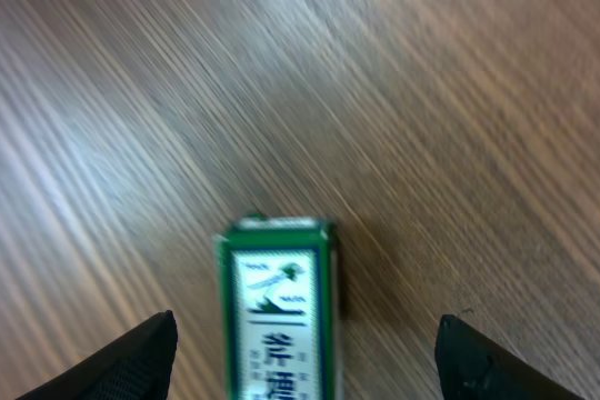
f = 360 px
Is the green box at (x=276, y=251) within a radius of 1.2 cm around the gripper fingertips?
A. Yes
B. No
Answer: B.
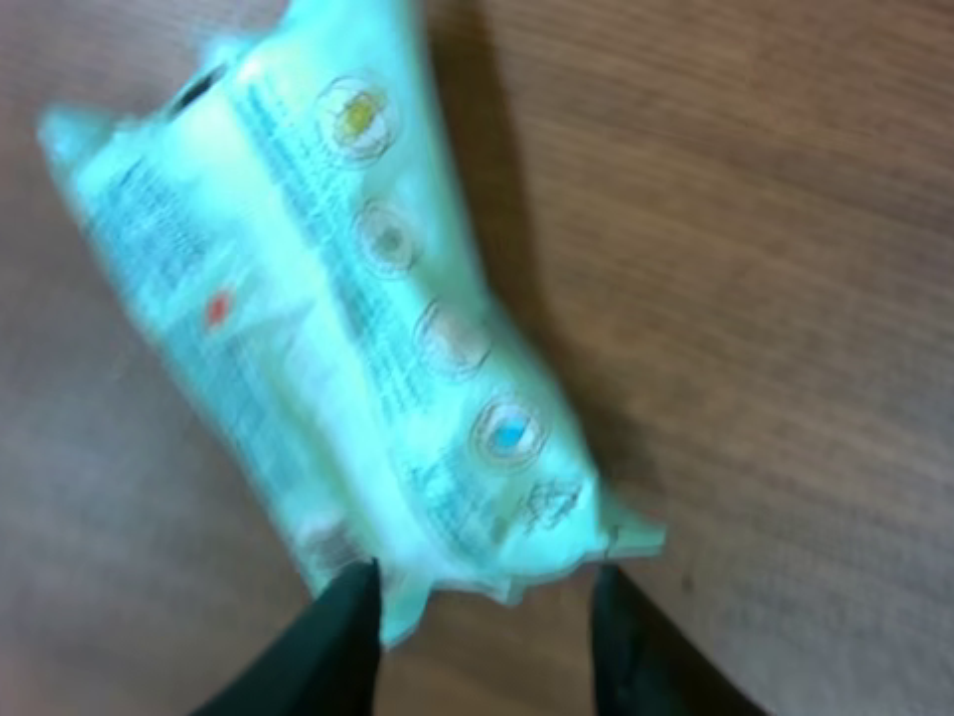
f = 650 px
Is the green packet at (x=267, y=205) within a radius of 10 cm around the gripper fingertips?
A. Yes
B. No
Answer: A.
